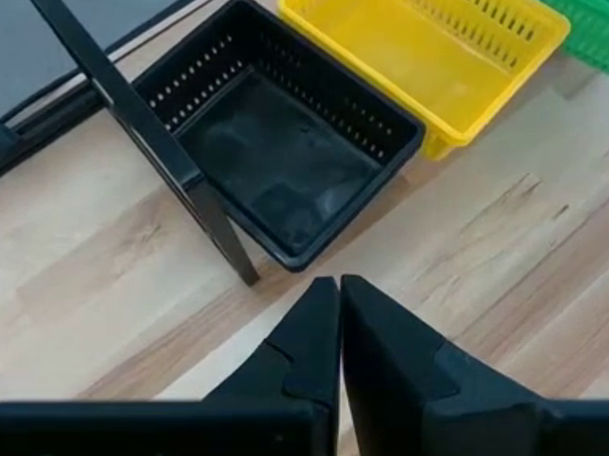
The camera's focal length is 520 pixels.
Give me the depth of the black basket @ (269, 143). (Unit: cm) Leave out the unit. 38.1
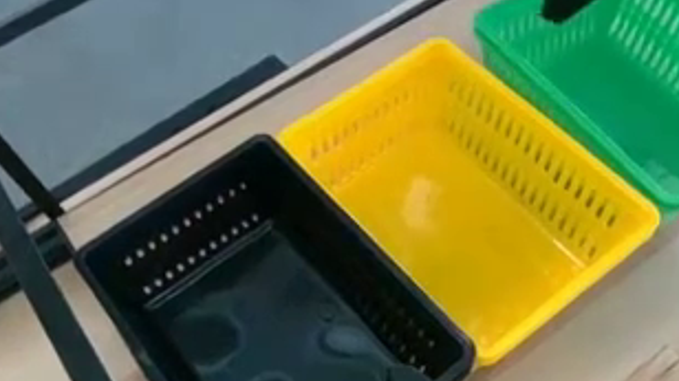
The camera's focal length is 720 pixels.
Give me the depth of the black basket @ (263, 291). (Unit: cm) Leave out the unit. 40.1
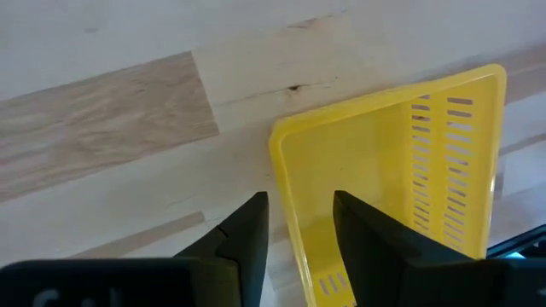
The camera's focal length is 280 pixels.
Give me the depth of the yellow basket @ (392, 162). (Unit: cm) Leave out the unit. 19.7
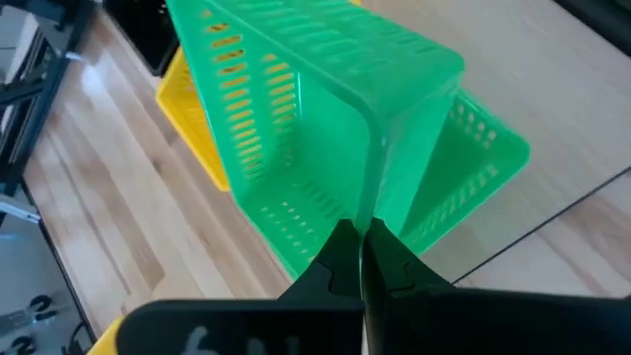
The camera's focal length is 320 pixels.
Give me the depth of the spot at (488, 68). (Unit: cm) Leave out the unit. 23.2
